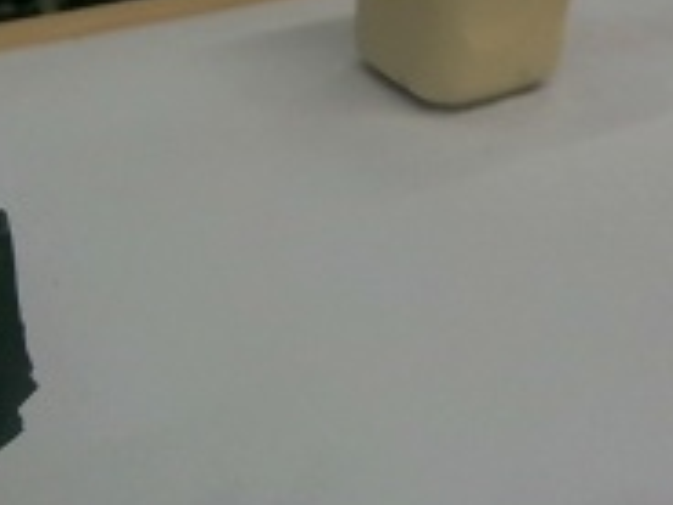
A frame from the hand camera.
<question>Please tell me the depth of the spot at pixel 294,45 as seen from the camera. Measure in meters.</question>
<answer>approximately 0.428 m</answer>
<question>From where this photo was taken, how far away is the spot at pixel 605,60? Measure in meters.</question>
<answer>approximately 0.413 m</answer>
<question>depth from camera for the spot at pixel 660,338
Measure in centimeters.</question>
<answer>approximately 24.9 cm</answer>
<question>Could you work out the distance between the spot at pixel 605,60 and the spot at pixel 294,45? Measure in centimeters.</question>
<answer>approximately 16.5 cm</answer>
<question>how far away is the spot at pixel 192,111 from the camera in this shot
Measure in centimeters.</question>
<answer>approximately 36.6 cm</answer>
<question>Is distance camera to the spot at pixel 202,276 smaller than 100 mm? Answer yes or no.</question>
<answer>no</answer>
